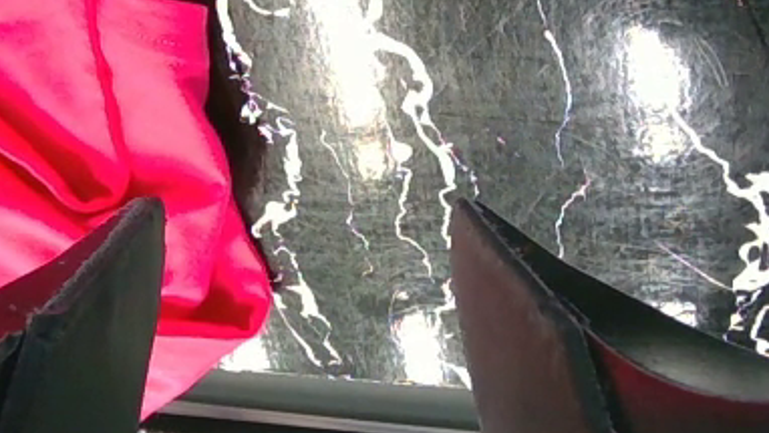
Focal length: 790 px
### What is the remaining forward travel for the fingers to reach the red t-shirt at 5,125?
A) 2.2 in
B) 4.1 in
B

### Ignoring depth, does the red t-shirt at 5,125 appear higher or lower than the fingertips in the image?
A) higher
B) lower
A

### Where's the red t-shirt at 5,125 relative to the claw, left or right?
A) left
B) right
A

